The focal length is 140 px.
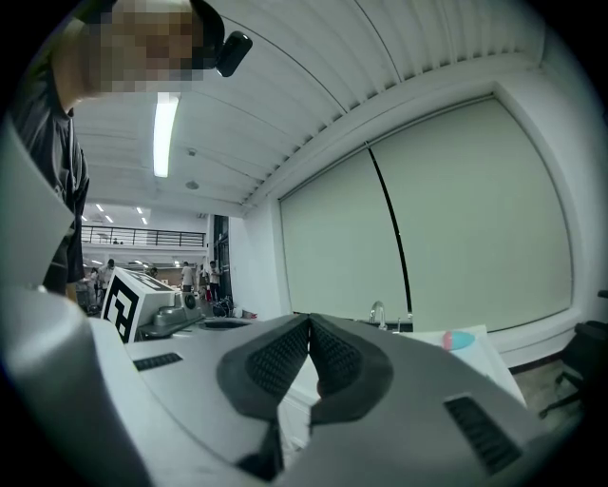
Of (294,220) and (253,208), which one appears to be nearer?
(294,220)

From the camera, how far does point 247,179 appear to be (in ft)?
7.620

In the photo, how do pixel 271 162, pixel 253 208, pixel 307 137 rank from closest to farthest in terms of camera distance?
pixel 307 137 < pixel 271 162 < pixel 253 208

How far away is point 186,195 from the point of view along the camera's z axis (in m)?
2.237

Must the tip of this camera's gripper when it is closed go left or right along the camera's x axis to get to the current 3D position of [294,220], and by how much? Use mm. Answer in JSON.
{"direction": "left", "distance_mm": 196}

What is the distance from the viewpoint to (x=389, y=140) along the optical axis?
1280 millimetres

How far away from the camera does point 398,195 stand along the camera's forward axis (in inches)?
49.54

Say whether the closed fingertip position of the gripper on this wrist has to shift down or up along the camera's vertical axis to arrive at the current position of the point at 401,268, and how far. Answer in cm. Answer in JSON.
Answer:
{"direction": "down", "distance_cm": 19.5}

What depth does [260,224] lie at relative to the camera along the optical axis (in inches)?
105.19

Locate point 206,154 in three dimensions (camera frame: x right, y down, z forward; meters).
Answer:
(-1.404, -1.236, 1.557)

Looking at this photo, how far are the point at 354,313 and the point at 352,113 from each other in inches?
92.35

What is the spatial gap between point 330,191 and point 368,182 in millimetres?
526

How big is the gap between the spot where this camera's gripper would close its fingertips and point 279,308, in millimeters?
2392

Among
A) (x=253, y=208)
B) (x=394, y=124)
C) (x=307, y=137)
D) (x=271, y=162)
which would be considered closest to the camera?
(x=394, y=124)

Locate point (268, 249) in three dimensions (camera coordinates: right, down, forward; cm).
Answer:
(-68.8, 11.3, 246.0)

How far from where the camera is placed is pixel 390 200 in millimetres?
1313

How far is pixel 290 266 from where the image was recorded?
7.683 feet

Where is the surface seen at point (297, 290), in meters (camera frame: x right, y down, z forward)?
(-0.154, 0.755, 2.210)

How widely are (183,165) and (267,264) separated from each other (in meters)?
2.116

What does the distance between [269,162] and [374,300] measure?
7.828ft

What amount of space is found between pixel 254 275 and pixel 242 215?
4.667 feet

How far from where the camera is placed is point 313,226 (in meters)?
2.025

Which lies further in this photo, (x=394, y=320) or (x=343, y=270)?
(x=343, y=270)

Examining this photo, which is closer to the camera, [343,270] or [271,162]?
[343,270]

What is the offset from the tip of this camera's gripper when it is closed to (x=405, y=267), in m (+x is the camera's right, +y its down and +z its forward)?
(0.952, 0.184, 1.111)

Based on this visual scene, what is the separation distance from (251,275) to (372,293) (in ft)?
7.958

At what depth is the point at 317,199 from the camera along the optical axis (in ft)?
6.488
